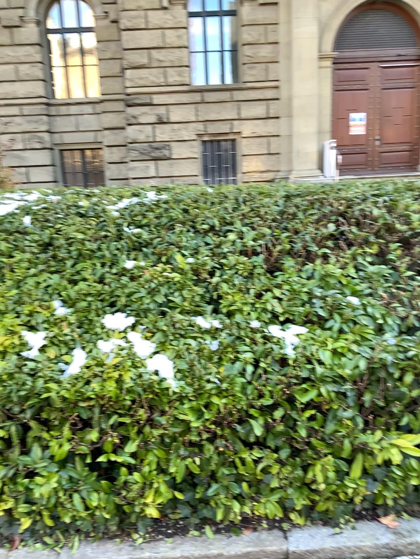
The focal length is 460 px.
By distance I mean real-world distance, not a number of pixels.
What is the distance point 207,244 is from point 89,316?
32.5 inches

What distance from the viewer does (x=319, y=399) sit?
2.01 metres

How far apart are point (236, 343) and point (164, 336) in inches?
13.9

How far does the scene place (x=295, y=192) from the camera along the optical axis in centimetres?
326

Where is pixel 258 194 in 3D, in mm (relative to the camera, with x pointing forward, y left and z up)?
(3258, -345, 557)

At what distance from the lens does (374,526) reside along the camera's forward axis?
2084 millimetres

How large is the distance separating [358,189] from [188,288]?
158cm

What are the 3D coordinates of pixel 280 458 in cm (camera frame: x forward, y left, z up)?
(207, -32, -83)

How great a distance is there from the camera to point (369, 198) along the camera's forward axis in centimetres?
314

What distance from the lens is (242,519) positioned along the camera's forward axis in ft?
6.88

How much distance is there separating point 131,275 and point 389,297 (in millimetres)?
1356

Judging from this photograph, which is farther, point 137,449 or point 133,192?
point 133,192

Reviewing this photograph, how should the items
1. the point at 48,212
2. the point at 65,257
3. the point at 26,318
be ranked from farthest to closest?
1. the point at 48,212
2. the point at 65,257
3. the point at 26,318

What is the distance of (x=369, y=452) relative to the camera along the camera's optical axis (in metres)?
2.06

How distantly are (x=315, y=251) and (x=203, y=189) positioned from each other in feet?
3.64

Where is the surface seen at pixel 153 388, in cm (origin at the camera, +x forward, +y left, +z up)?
(201, 24, -50)

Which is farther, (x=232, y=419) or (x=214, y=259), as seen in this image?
(x=214, y=259)

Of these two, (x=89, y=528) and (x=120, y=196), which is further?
(x=120, y=196)

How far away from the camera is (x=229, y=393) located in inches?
79.9

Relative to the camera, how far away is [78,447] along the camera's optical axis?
6.68 feet

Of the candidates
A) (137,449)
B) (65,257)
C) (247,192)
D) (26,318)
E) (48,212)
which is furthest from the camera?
(247,192)

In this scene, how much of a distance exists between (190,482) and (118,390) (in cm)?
55

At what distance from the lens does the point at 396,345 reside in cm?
215
